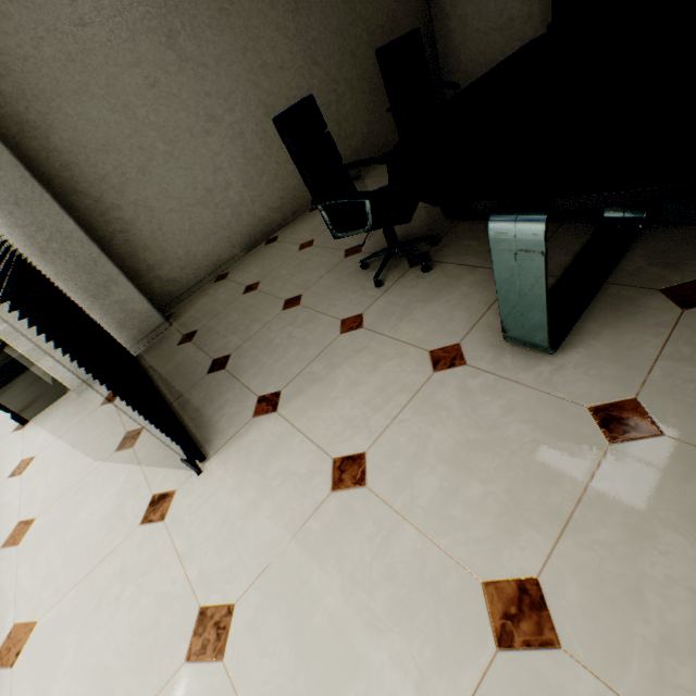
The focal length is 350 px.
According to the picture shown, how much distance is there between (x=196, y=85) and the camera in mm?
3393

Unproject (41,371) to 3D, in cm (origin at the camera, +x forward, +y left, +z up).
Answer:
(323, 285, -22)

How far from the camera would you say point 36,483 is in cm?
239

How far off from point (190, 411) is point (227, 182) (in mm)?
2728

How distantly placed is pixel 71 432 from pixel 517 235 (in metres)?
3.30

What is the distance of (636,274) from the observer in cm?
170

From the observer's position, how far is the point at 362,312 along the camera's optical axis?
7.75 feet

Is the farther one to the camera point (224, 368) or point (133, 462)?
point (224, 368)

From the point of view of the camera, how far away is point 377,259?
282cm

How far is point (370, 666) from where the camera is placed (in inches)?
40.6

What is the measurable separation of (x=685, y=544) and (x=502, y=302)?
0.94m

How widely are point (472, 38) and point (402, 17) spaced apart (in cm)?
100

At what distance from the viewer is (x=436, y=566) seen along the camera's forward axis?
115 centimetres

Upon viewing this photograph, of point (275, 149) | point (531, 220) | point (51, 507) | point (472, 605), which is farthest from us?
point (275, 149)

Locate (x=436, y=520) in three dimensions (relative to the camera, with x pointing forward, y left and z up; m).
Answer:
(1.25, -0.32, -0.62)

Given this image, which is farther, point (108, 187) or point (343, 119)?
point (343, 119)

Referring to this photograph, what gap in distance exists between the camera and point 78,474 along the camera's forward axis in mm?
2271

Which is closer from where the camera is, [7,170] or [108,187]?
[7,170]

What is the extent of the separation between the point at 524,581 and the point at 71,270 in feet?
11.8

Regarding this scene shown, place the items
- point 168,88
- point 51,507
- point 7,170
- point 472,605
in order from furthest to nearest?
point 168,88, point 7,170, point 51,507, point 472,605

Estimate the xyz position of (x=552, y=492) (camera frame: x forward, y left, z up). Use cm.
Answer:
(117, -69, -49)

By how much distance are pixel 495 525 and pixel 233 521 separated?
3.62 ft

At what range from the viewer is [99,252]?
296 centimetres
